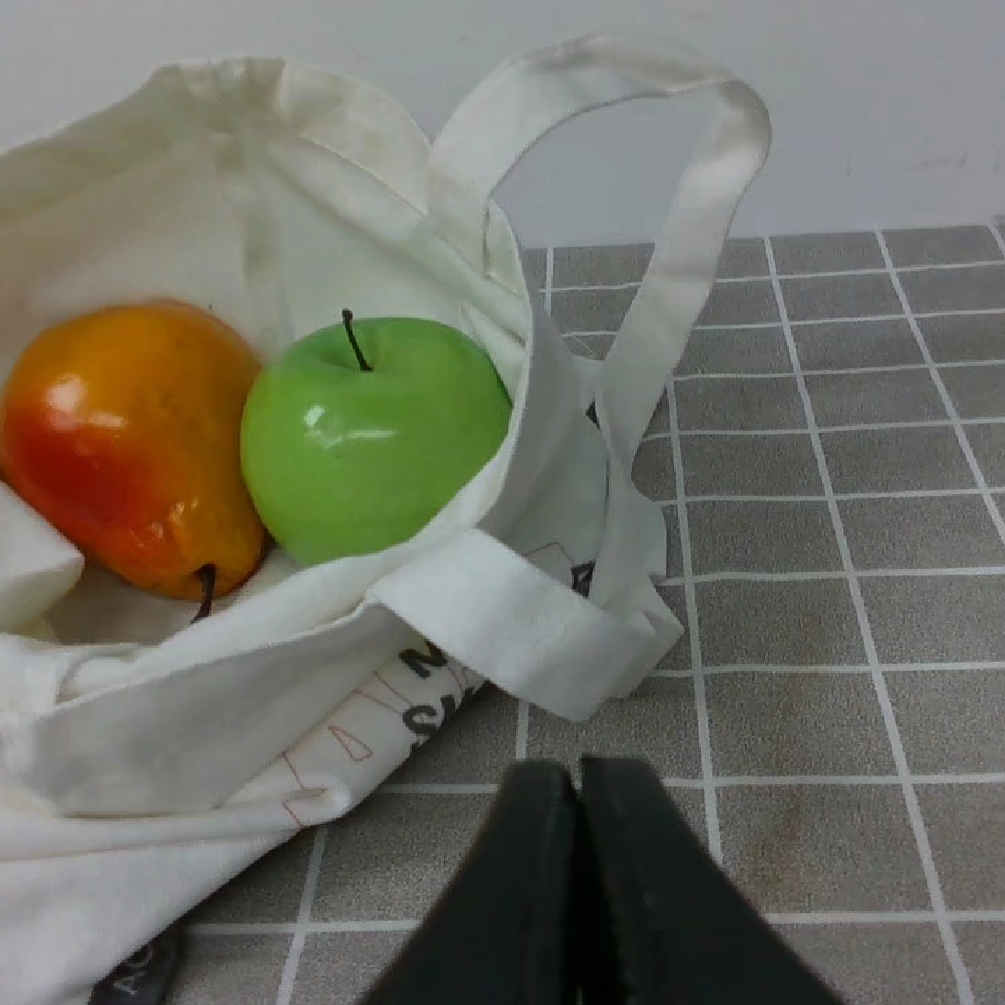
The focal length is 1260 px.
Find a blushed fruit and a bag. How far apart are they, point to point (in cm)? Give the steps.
Blushed fruit: at (126, 441), depth ≈ 34.4 cm
Bag: at (34, 725), depth ≈ 24.8 cm
Offset across the image ≈ 6.2 cm
Depth offset = 34.4 - 24.8 = 9.6 cm
Total distance = √(offset across the image² + depth offset²) = √(6.2² + 9.6²) = 11.4 cm
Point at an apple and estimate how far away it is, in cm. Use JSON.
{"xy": [371, 432], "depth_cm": 32.5}
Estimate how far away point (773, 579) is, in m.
0.376
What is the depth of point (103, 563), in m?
0.369
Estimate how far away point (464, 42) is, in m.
0.512
